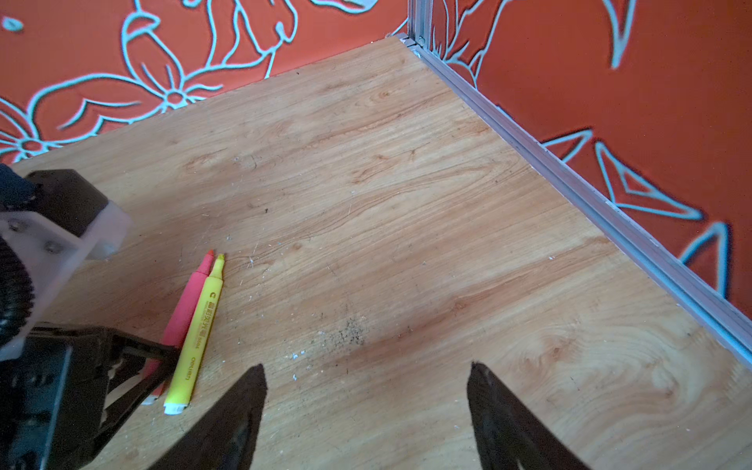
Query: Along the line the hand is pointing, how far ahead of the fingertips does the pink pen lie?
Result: ~9.8 cm
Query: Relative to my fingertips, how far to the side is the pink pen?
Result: 15.9 cm left
